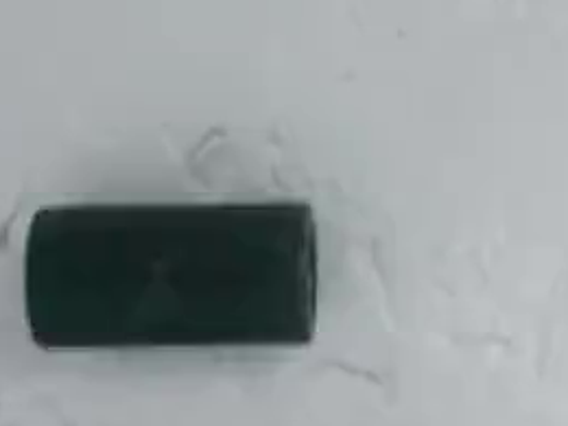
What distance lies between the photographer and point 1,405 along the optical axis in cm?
26.8

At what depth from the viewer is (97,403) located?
0.868 feet

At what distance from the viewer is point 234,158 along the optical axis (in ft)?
0.860

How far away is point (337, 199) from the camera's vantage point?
0.847ft

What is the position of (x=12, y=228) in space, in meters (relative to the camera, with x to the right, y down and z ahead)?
(-0.070, 0.003, 0.269)

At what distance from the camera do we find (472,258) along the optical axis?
0.253 metres

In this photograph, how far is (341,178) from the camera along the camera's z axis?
25.8cm

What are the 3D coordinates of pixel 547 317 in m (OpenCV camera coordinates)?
(0.067, 0.027, 0.250)

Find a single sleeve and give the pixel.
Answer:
(171, 278)

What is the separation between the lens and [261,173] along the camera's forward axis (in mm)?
261

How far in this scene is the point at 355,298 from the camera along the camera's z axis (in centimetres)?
25.7
